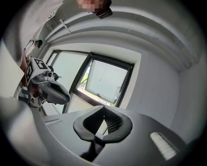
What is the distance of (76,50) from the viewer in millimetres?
1080

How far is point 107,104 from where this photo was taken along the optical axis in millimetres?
1028

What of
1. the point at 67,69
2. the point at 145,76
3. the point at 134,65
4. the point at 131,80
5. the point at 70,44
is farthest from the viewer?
the point at 67,69

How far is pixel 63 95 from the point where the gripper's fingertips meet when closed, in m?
0.123

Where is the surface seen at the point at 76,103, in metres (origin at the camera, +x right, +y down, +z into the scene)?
(-0.554, 0.438, 0.871)

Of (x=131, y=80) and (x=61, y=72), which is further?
(x=61, y=72)

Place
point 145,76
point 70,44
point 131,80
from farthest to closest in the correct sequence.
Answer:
1. point 70,44
2. point 131,80
3. point 145,76

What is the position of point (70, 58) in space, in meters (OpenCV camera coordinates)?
(-0.940, -0.649, 1.143)

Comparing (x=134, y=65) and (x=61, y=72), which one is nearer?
(x=134, y=65)

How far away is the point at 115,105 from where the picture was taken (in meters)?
0.698

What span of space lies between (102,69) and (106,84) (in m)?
0.335

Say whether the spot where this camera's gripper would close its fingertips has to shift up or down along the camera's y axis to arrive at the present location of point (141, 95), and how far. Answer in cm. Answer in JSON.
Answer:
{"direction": "down", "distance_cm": 8.5}

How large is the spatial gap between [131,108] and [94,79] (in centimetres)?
92.4

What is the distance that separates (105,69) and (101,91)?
0.514m

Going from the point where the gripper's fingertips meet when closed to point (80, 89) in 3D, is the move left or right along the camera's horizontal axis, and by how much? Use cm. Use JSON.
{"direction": "left", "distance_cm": 48.9}

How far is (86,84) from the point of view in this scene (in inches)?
46.72

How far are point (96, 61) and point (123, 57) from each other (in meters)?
0.612

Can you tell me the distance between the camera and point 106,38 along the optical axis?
65.9 cm

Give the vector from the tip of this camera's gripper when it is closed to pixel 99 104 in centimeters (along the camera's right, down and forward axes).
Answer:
(-7.5, 32.8, 65.0)

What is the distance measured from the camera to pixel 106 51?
2.647 ft

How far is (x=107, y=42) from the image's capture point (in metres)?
0.640

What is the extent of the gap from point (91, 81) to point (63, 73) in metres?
0.839

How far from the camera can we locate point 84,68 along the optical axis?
0.941 metres

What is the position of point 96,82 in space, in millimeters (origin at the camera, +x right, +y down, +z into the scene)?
(-174, 12, 1110)

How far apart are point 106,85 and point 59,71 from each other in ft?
4.828

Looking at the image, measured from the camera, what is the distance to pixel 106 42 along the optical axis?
2.115 feet

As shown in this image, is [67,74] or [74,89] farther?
[67,74]
